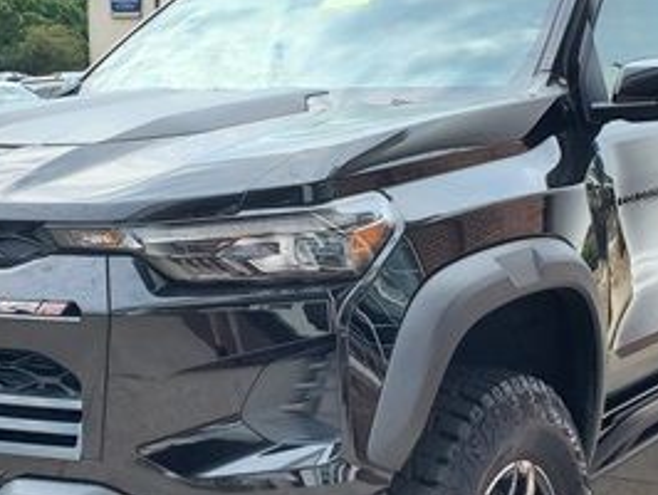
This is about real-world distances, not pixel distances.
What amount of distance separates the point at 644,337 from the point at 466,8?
1.01 m

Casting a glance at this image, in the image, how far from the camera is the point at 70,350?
104 inches

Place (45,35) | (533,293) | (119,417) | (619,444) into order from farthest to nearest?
(45,35) → (619,444) → (533,293) → (119,417)

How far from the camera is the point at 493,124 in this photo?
3263 millimetres

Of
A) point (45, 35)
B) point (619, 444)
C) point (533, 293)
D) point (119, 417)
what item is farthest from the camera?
point (45, 35)

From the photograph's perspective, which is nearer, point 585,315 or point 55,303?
point 55,303

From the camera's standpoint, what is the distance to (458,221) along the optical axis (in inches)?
119

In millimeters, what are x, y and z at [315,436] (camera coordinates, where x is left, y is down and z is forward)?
(26, 358, 2700)

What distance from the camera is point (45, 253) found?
271 cm

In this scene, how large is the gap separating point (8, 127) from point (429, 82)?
3.54ft

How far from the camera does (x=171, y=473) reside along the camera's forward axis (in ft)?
8.72

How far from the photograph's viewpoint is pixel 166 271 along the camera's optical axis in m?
2.67

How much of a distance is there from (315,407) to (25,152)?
34.0 inches

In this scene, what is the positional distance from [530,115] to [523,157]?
0.40 ft

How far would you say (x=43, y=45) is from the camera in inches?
2657

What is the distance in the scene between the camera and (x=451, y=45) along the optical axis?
384 centimetres

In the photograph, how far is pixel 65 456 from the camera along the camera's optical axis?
8.75 feet

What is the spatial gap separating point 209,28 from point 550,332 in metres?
1.53

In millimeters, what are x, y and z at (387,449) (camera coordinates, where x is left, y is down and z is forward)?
(-111, 386, 2734)

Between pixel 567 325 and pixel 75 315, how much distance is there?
1.38 meters

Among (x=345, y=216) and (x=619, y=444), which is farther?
(x=619, y=444)

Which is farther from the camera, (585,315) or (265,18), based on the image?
(265,18)

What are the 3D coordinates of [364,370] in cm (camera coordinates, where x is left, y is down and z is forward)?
(-7, 23, 272)
